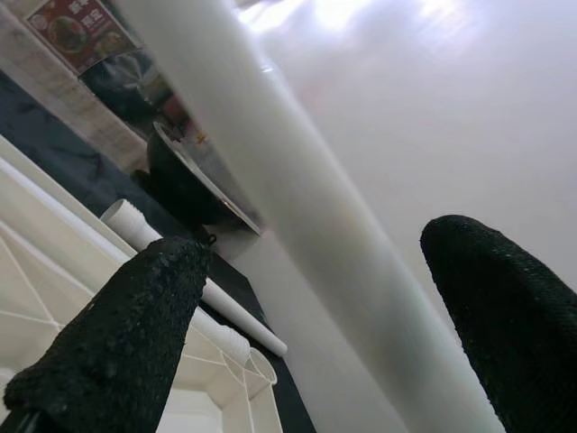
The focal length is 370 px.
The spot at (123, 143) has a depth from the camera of 107.2 cm.
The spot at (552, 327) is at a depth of 6.1 cm.
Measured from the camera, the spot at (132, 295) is 6.6 cm away.
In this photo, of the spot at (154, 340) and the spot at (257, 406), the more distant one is the spot at (257, 406).
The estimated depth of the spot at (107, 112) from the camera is 102.9 cm.
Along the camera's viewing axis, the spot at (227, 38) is 11.2 cm out.
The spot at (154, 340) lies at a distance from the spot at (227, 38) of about 8.8 cm.
